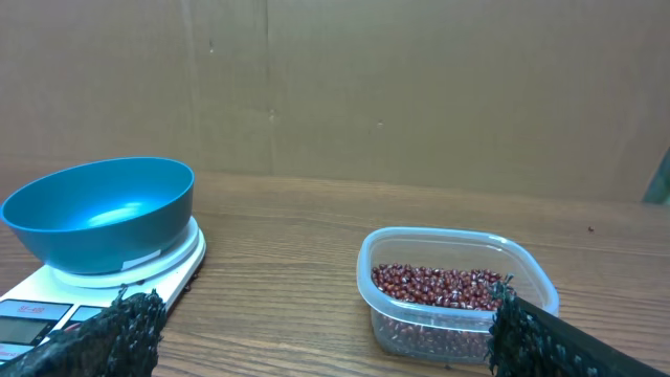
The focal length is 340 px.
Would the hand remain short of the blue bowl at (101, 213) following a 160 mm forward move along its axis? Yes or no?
Yes
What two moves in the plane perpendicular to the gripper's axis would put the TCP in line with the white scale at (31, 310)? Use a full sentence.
To line the gripper up with the white scale at (31, 310) in its own frame, it should move 0.270 m to the left and 0.155 m down.
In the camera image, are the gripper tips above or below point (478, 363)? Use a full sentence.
In the camera image, the gripper tips are above point (478, 363).
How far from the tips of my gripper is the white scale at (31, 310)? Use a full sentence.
The gap between the jaw tips and the white scale at (31, 310) is about 0.348 m.
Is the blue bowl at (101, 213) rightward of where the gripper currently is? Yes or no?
No
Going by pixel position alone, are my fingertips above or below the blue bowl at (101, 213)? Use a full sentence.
In the photo, the fingertips are below the blue bowl at (101, 213).
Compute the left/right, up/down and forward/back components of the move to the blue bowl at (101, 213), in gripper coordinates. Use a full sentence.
The hand-frame displacement from the fingertips to the blue bowl at (101, 213) is 0.277 m to the left, 0.124 m down and 0.279 m forward.
